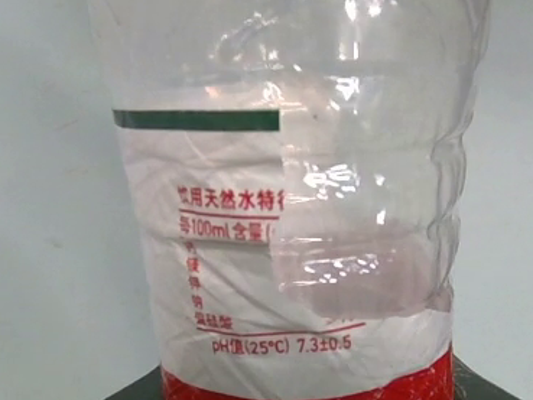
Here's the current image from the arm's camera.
The left/right displacement of the bottle relative to the tool tip is 0.1 inches to the left.
